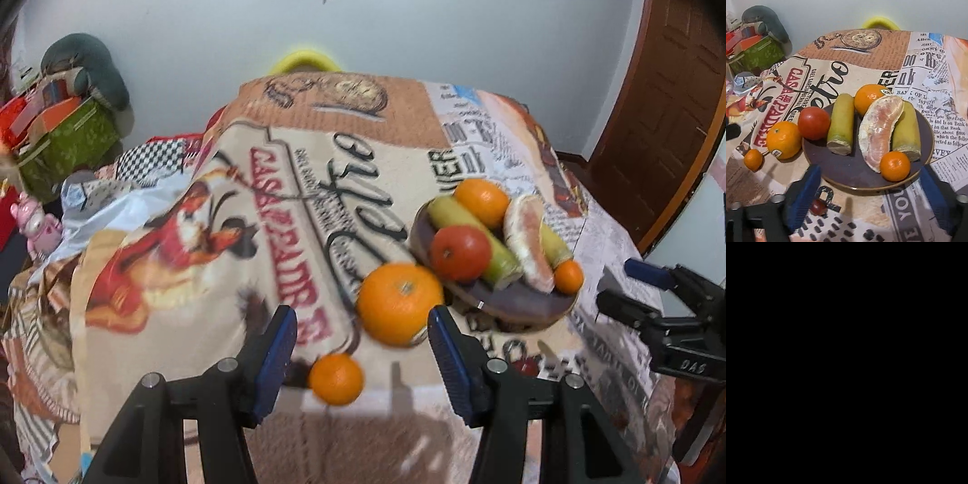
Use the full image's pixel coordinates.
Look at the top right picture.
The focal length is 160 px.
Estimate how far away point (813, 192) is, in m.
0.091
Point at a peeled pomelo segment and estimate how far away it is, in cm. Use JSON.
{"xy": [881, 131], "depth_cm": 20.8}
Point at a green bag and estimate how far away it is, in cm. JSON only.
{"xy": [756, 54], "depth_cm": 103.7}
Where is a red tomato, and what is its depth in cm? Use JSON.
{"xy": [813, 123], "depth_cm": 20.2}
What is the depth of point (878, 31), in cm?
48.8
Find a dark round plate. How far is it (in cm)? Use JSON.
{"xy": [848, 175], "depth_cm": 18.9}
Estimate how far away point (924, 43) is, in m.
0.413
